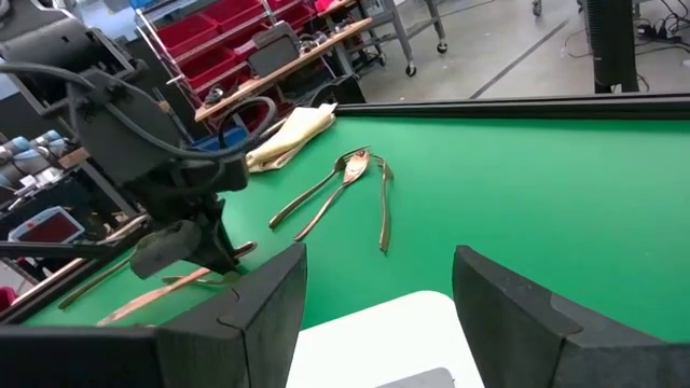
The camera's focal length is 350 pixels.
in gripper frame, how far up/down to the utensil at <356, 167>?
Down by 7.4 centimeters.
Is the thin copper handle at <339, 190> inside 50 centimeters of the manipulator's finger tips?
Yes.
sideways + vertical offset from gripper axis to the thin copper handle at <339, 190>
Left by 2.1 centimeters and down by 9.7 centimeters.
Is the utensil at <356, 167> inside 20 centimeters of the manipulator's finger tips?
No.
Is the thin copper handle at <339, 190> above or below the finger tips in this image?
Above.
